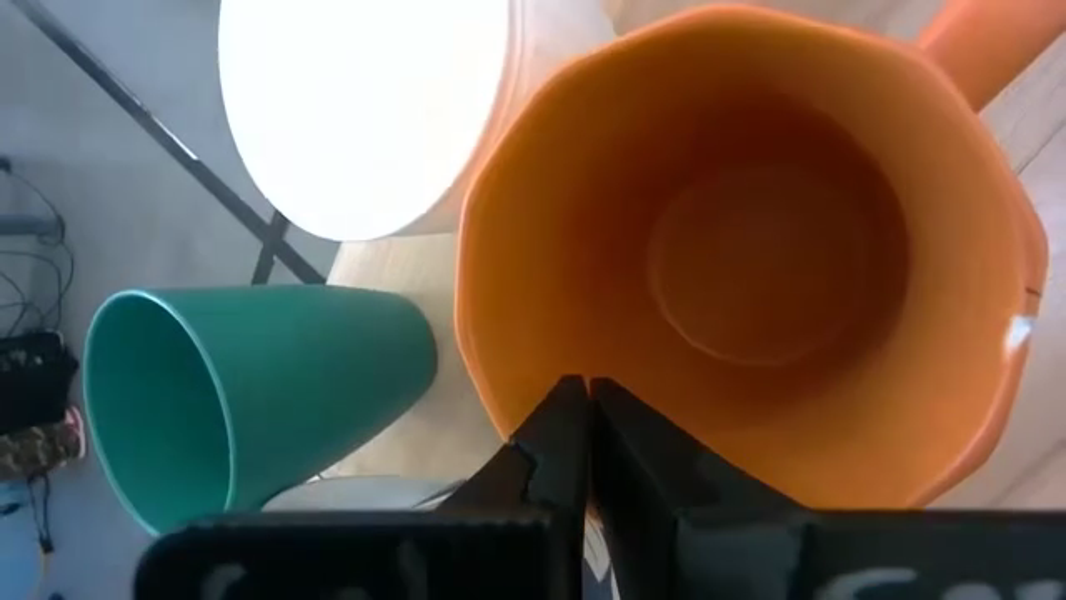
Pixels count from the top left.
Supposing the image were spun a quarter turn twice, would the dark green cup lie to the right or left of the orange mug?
Right
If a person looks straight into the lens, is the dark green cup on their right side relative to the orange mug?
Yes
